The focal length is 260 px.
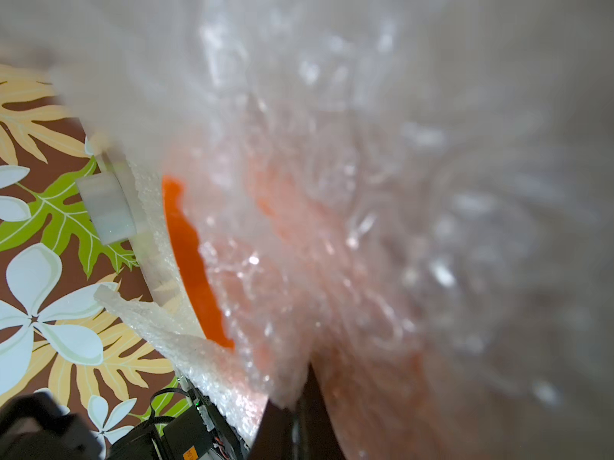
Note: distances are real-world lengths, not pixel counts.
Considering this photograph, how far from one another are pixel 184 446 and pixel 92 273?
15.19 inches

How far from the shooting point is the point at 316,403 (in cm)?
7.2

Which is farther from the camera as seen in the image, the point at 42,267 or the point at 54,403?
the point at 42,267

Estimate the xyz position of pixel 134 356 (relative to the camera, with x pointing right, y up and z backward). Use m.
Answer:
(-0.402, -0.274, -0.575)

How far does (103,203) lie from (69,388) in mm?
427

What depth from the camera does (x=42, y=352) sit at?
469mm

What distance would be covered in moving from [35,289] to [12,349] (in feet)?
0.342

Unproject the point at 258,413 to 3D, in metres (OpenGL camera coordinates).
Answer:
(-0.024, -0.082, -0.123)

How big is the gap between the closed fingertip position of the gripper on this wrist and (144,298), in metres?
0.630

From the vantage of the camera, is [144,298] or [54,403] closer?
[54,403]

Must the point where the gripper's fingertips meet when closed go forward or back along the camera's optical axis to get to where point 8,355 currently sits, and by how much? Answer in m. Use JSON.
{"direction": "forward", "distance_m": 0.343}

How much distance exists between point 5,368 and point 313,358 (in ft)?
2.231

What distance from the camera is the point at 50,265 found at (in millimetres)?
474

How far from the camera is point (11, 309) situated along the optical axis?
439mm

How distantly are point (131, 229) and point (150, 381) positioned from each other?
16.76 inches

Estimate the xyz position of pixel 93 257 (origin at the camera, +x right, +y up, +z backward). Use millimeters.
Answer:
(-455, -55, -520)

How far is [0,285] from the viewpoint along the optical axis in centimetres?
43.0

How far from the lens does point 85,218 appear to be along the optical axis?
0.511 m

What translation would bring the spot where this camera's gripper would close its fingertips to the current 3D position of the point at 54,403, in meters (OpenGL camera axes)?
(-0.114, -0.026, -0.019)

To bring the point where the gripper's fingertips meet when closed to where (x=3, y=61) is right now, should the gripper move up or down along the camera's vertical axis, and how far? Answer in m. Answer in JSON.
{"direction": "up", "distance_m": 0.328}

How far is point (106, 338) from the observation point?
53.8 cm

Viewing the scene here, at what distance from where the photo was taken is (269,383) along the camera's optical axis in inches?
3.26

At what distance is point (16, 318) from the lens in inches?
17.48

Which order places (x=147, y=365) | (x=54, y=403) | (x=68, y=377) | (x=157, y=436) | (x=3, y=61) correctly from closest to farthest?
1. (x=54, y=403)
2. (x=157, y=436)
3. (x=3, y=61)
4. (x=68, y=377)
5. (x=147, y=365)

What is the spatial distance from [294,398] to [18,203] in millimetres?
651

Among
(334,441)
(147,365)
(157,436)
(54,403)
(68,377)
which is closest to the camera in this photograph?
(334,441)
